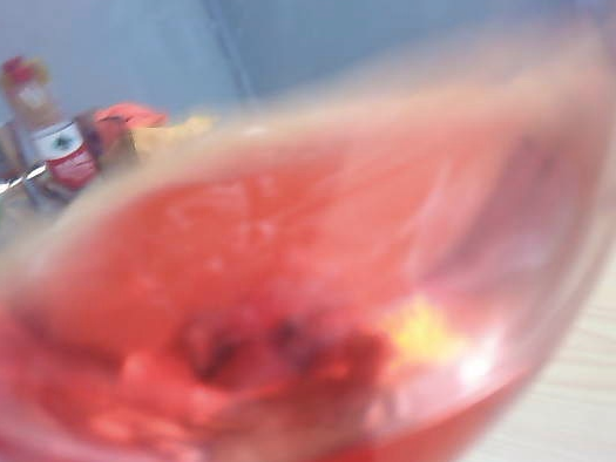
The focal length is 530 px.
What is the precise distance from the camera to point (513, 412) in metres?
0.292

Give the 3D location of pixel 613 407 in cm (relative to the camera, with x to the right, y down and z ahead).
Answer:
(16.2, 9.4, 27.5)

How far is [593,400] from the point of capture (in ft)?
0.927

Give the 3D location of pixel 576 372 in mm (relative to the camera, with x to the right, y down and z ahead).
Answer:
(156, 82, 302)

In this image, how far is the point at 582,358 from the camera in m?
0.311

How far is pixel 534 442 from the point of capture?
27.1 cm

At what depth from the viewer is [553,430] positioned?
0.273 m

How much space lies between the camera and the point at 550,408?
0.286 m

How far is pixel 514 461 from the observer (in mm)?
265

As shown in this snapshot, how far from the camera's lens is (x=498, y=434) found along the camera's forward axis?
0.282 metres

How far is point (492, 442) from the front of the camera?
279mm

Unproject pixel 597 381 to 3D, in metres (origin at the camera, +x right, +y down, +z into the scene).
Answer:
(0.163, 0.085, 0.292)
